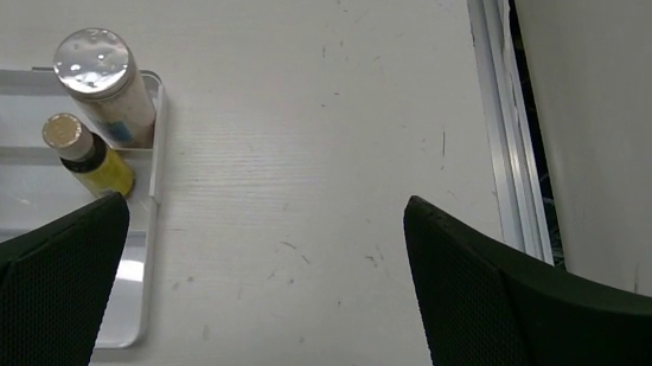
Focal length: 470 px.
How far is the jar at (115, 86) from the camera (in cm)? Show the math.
Real size: about 5.5 cm
Edge pixels: (81, 109), (138, 72)
Size in the image = sqrt((138 - 81)^2 + (109 - 72)^2) = 68 px
Distance from the camera = focal length * real size / size in the image = 470 * 5.5 / 68 = 38.0 cm
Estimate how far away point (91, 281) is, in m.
0.124
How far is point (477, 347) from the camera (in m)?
0.094
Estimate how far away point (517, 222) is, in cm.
51.2
